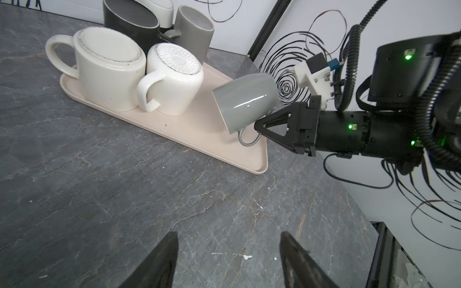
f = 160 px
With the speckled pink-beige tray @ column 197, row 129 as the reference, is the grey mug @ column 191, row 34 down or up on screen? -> up
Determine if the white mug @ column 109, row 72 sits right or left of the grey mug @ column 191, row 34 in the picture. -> left
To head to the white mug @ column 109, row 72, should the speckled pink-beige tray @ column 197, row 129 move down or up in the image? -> up
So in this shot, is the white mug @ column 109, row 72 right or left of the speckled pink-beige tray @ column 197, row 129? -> left
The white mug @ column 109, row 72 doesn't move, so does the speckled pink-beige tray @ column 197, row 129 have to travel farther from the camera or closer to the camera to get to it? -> closer
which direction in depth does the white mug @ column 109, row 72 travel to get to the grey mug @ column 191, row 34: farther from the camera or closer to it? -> farther
